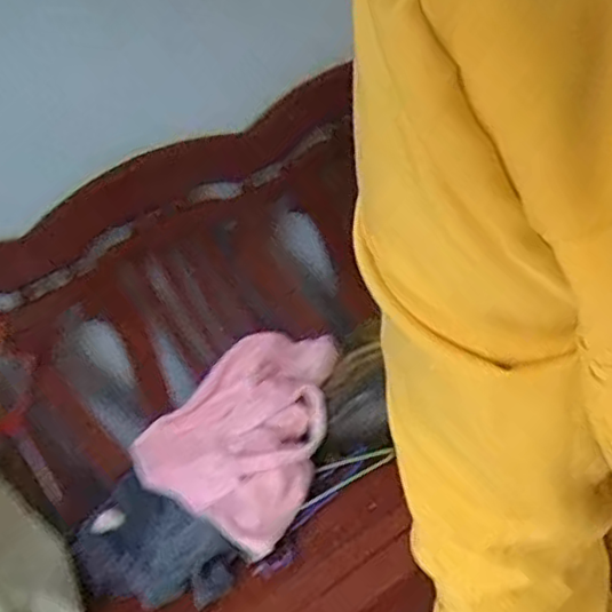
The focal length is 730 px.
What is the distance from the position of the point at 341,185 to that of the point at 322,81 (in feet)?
0.872

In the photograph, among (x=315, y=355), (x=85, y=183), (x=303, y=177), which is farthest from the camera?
(x=303, y=177)

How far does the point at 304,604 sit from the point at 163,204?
2.705 ft

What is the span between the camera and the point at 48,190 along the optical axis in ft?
4.201

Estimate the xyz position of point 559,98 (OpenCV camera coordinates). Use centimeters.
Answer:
(5.5, -4.5, 15.8)

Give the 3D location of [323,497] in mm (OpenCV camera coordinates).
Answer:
(31, 345, 1328)

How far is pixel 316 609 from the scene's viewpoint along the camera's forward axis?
1129 millimetres

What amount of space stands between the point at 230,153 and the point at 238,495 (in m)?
0.721

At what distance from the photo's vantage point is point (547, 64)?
157mm

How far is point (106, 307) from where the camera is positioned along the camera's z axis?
153.2 centimetres

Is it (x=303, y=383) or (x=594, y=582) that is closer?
(x=594, y=582)

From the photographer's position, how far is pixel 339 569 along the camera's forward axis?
3.852 feet

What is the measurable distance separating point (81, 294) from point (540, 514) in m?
1.308

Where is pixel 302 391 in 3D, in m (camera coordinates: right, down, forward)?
(-0.007, 0.172, 1.467)

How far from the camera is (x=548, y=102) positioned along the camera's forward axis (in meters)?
0.159

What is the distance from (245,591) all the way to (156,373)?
63.2cm

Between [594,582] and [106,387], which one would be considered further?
[106,387]

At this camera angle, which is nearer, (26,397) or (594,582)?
(594,582)

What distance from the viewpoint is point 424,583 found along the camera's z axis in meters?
1.176

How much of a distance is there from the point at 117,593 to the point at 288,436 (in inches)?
16.23

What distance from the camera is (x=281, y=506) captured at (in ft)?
4.327

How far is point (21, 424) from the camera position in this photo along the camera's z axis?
1468mm

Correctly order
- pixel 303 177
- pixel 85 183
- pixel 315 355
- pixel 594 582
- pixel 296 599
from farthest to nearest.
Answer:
1. pixel 303 177
2. pixel 315 355
3. pixel 85 183
4. pixel 296 599
5. pixel 594 582
